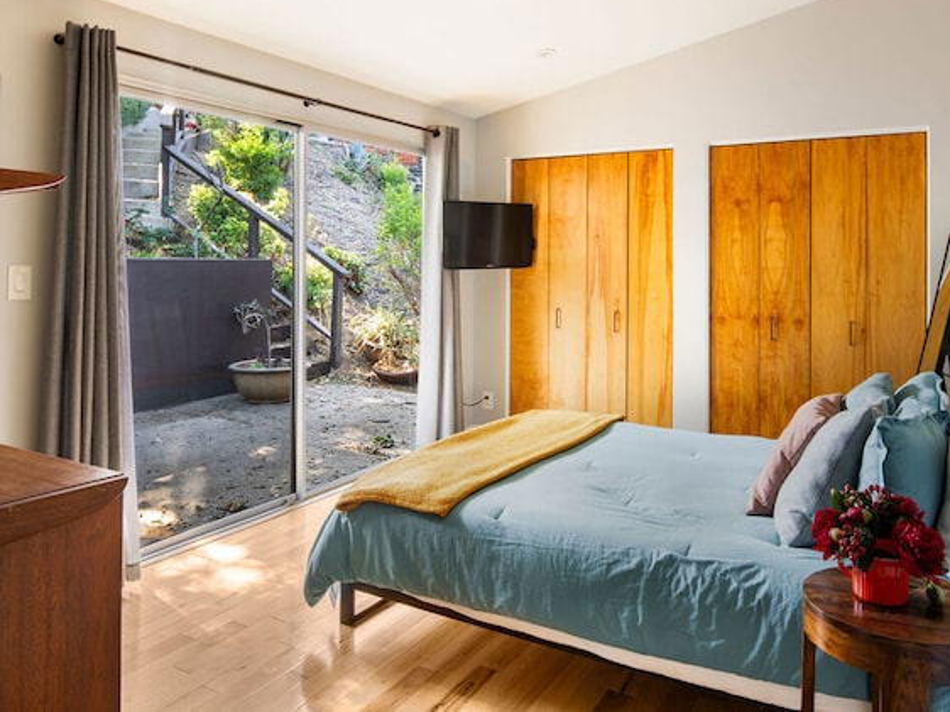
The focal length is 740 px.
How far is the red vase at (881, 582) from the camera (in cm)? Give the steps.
Endpoints: (849, 576), (910, 576)
Real size ≈ 13.3 cm
Size in pixels = 910 − 849 = 61 px
Distance = focal length × real size / size in pixels = 740 × 13.3 / 61 = 161.3 cm
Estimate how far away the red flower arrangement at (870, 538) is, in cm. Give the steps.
Endpoints: (812, 545), (944, 545)
Real size ≈ 29.1 cm
Size in pixels = 944 − 812 = 132 px
Distance = focal length × real size / size in pixels = 740 × 29.1 / 132 = 163.1 cm
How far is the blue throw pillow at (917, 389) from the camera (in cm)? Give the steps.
Endpoints: (893, 396), (947, 396)
Real size ≈ 19.9 cm
Size in pixels = 947 − 893 = 54 px
Distance = focal length × real size / size in pixels = 740 × 19.9 / 54 = 272.7 cm
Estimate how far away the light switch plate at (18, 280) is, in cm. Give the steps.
Endpoints: (19, 264), (19, 301)
Real size ≈ 13.9 cm
Size in pixels = 301 − 264 = 37 px
Distance = focal length × real size / size in pixels = 740 × 13.9 / 37 = 278.0 cm
